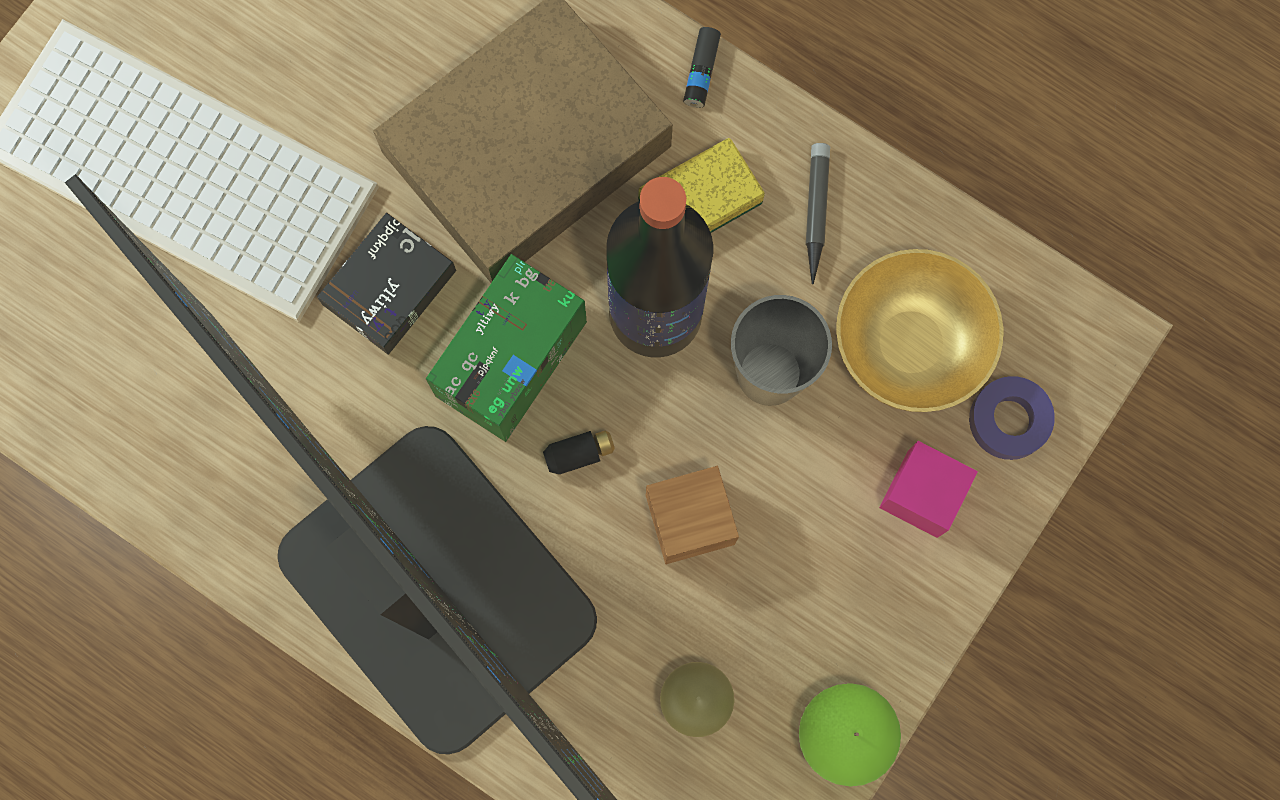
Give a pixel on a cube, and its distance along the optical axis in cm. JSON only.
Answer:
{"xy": [691, 514], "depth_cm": 133.2}

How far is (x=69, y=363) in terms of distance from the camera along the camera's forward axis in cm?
140.9

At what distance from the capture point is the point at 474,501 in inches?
54.33

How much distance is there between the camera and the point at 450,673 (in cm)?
135.4

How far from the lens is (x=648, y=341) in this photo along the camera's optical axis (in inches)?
53.52

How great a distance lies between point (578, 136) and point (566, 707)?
45.0 cm

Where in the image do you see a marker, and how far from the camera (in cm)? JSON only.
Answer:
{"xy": [817, 204], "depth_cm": 142.3}

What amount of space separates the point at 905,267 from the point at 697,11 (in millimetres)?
1026

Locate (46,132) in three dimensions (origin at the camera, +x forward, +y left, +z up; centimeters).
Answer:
(142.9, 48.5, 21.9)

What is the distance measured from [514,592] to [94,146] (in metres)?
0.503

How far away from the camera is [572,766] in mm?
963

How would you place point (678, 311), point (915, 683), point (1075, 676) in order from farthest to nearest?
point (1075, 676)
point (915, 683)
point (678, 311)

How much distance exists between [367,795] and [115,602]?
1.303ft

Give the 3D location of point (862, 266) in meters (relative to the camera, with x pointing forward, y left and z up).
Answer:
(1.429, -0.182, 0.109)

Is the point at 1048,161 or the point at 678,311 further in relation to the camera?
the point at 1048,161

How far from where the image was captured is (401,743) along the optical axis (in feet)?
7.039

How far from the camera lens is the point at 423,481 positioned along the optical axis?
1.383 meters

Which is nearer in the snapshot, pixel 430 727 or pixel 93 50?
pixel 430 727

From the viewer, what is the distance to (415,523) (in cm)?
137.6
